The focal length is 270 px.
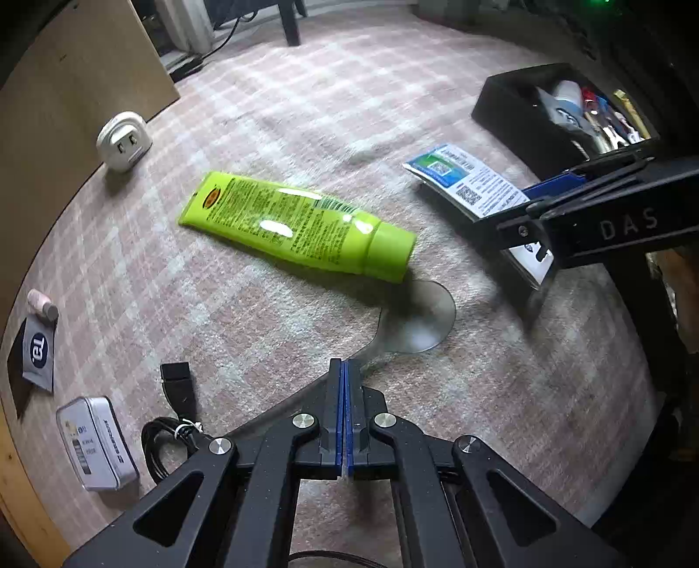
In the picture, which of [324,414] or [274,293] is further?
[274,293]

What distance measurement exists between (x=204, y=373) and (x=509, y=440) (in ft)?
0.628

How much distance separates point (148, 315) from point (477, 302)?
0.697 ft

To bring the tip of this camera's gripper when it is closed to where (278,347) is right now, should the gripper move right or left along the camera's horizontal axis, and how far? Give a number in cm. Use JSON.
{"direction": "left", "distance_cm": 3.6}

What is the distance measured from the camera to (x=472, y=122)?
0.182 m

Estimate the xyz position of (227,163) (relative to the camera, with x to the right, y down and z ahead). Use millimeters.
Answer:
(-89, -99, 173)

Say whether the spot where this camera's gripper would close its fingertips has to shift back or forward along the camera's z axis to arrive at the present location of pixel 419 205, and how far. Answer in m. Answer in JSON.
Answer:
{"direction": "forward", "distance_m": 0.030}

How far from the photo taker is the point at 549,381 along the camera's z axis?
0.133 metres

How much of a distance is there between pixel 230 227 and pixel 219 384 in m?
0.095

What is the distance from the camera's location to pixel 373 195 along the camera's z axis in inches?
6.40

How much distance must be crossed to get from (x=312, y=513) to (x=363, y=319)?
0.399 ft

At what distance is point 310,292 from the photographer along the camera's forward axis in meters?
0.149

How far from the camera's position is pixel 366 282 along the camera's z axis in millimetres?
150

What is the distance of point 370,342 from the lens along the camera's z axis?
0.142 meters

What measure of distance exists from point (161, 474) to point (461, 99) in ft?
1.286

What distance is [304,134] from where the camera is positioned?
17.7 centimetres

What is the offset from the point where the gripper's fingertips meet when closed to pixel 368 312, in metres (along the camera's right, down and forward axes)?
(0.013, -0.025, 0.015)

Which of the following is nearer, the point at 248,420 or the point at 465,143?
the point at 248,420

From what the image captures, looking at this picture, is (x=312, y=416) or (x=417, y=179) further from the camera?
(x=417, y=179)

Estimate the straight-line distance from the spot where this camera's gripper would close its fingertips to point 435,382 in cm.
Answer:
5.2

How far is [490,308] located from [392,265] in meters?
0.068

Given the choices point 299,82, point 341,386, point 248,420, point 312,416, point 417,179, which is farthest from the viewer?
point 299,82

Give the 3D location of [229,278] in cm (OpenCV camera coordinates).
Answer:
(-7.0, -0.9, 15.2)

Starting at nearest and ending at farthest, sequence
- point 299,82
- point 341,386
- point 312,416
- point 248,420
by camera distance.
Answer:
point 312,416
point 341,386
point 248,420
point 299,82

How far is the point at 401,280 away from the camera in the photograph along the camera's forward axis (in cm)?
14.2

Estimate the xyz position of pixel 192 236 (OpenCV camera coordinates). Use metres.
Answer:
(-0.103, -0.039, 0.159)

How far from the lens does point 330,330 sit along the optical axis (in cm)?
14.4
